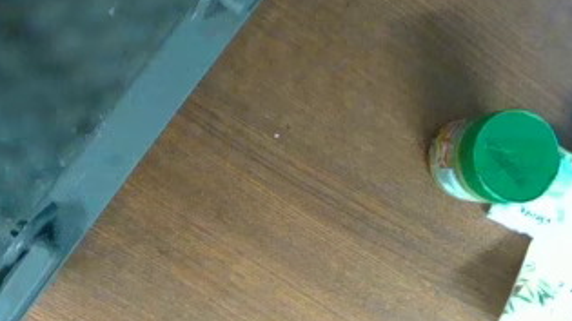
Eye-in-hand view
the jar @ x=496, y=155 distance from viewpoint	41 centimeters
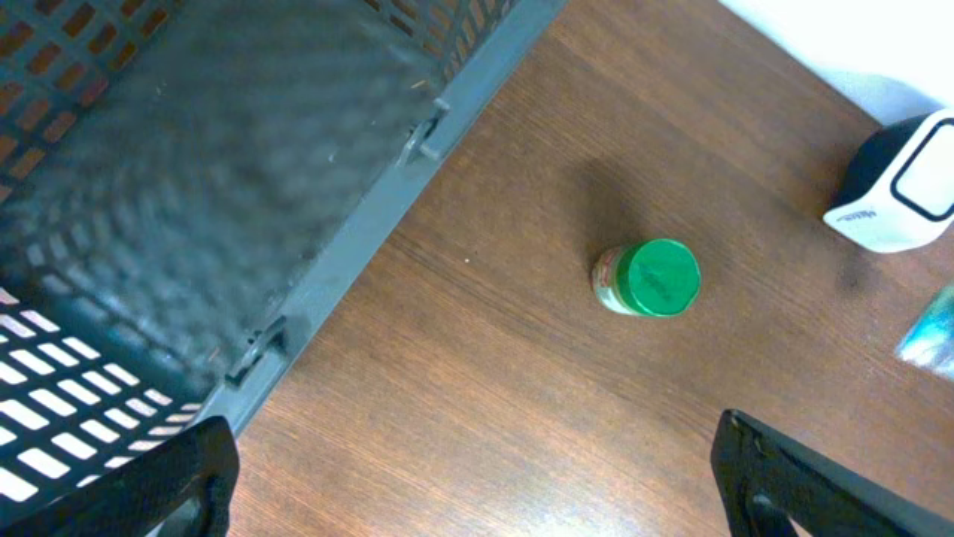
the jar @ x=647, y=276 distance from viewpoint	41 centimeters
